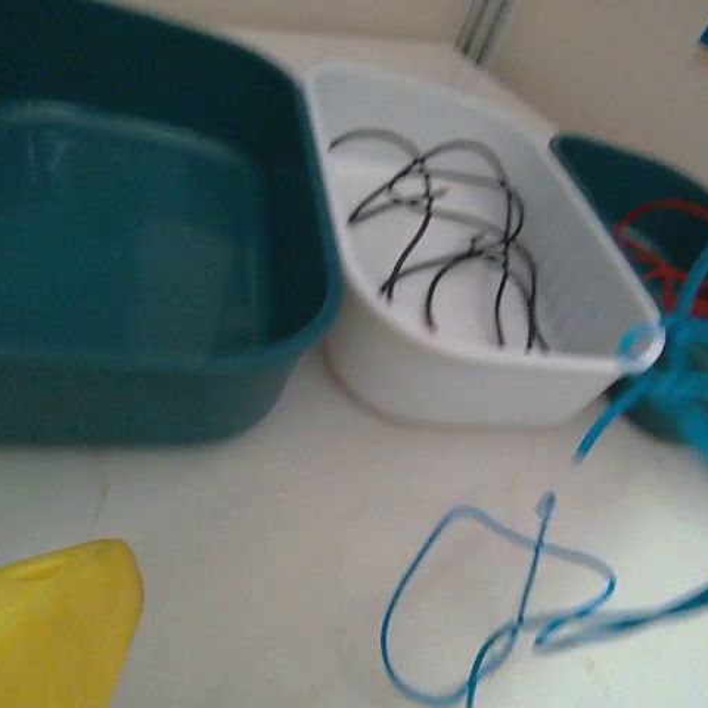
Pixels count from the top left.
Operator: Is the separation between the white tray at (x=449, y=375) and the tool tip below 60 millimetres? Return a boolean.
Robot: False
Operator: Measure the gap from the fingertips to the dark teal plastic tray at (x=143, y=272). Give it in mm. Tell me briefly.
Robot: About 226 millimetres.
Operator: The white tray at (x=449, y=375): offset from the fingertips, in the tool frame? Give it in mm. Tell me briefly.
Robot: Go 10 millimetres right, 35 millimetres down and 133 millimetres forward.
